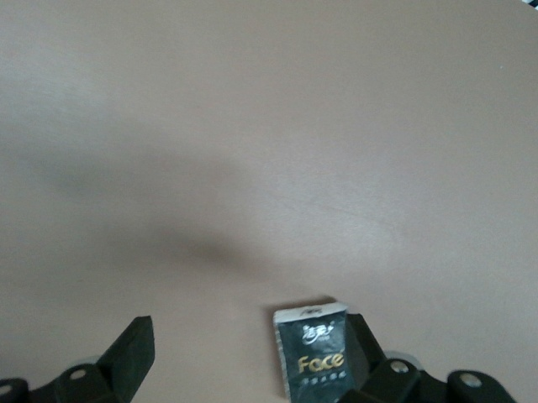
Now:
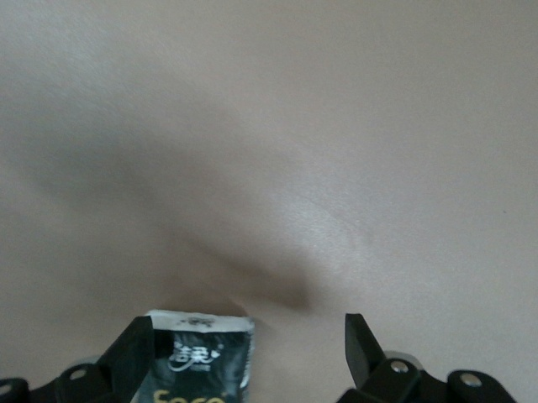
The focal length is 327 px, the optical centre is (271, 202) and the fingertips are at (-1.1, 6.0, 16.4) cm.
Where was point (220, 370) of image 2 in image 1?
[335, 337]
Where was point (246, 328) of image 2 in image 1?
[344, 308]
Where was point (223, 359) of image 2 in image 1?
[336, 330]
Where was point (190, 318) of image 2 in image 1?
[306, 310]
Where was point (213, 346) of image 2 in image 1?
[328, 323]
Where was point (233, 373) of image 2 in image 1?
[342, 337]
